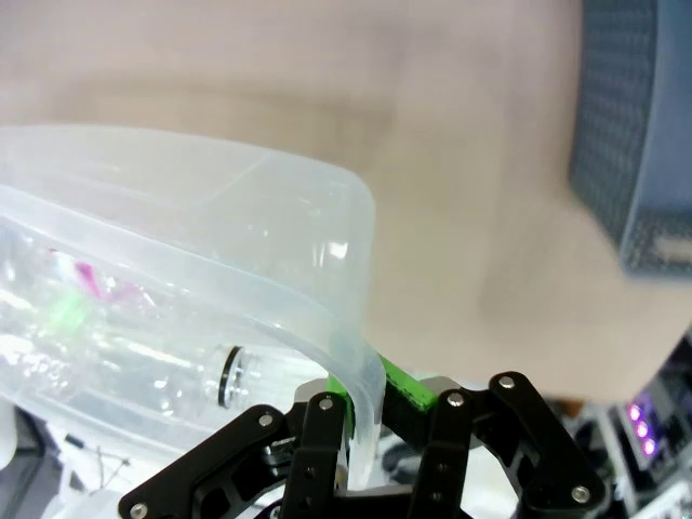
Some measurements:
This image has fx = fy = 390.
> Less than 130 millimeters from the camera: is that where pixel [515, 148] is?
nope
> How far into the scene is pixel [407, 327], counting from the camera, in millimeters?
In this image, the depth of pixel [407, 327] is roughly 417 millimeters.
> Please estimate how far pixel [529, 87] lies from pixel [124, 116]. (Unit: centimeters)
Straight-line distance, pixel [529, 87] to pixel [124, 116]: 36.6 centimeters.
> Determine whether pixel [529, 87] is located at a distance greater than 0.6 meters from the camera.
nope
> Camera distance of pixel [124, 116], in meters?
Pixel [124, 116] has a depth from the camera of 0.314 meters.
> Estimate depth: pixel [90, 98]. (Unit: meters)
From the viewpoint of this photo, pixel [90, 98] is 0.305 meters away.
